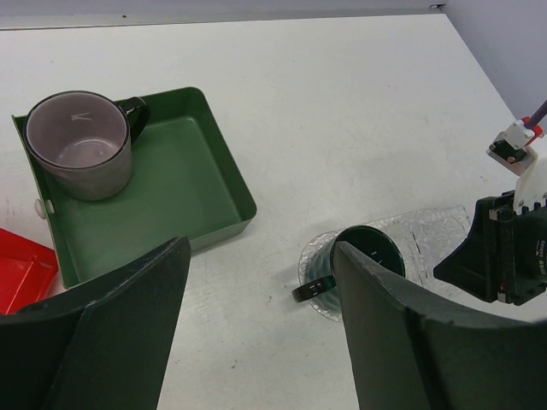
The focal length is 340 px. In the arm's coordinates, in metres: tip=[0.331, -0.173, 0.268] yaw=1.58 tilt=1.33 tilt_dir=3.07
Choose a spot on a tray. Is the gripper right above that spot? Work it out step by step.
Tray: pixel (186, 190)
Going straight down, the gripper lands at: (200, 316)
Offset right in the picture: about -0.032 m
Offset up in the picture: about 0.147 m
Picture right, in the arm's axes = (cos(yaw), sin(yaw)) = (cos(1.58), sin(1.58)) = (-0.009, 1.000)
Picture up, in the arm's axes = (-sin(yaw), cos(yaw)) = (-1.000, -0.009)
Move = offset right * picture right + offset up * picture up = -0.032 * (-0.009, 1.000) + 0.147 * (-1.000, -0.009) = (-0.147, -0.033) m
New position = tip + move = (0.331, -0.173) + (-0.147, -0.033) = (0.184, -0.206) m
Length of the move = sqrt((-0.147)^2 + (-0.033)^2) = 0.151 m
Lined up (within 0.02 m)? 0.151 >= 0.02, so no
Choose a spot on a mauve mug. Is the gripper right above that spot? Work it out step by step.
Mauve mug: pixel (80, 136)
Going straight down, the gripper lands at: (200, 316)
Offset right in the picture: about -0.157 m
Offset up in the picture: about 0.186 m
Picture right, in the arm's axes = (cos(yaw), sin(yaw)) = (cos(1.58), sin(1.58)) = (-0.009, 1.000)
Picture up, in the arm's axes = (-sin(yaw), cos(yaw)) = (-1.000, -0.009)
Move = offset right * picture right + offset up * picture up = -0.157 * (-0.009, 1.000) + 0.186 * (-1.000, -0.009) = (-0.185, -0.159) m
New position = tip + move = (0.331, -0.173) + (-0.185, -0.159) = (0.146, -0.332) m
Length of the move = sqrt((-0.185)^2 + (-0.159)^2) = 0.244 m
Lined up (within 0.02 m)? 0.244 >= 0.02, so no
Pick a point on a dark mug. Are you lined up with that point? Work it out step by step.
Dark mug: pixel (371, 241)
Going straight down, the gripper lands at: (200, 316)
Offset right in the picture: about 0.176 m
Offset up in the picture: about 0.081 m
Picture right, in the arm's axes = (cos(yaw), sin(yaw)) = (cos(1.58), sin(1.58)) = (-0.009, 1.000)
Picture up, in the arm's axes = (-sin(yaw), cos(yaw)) = (-1.000, -0.009)
Move = offset right * picture right + offset up * picture up = 0.176 * (-0.009, 1.000) + 0.081 * (-1.000, -0.009) = (-0.083, 0.175) m
New position = tip + move = (0.331, -0.173) + (-0.083, 0.175) = (0.248, 0.002) m
Length of the move = sqrt((-0.083)^2 + 0.175^2) = 0.194 m
Lined up (within 0.02 m)? 0.194 >= 0.02, so no
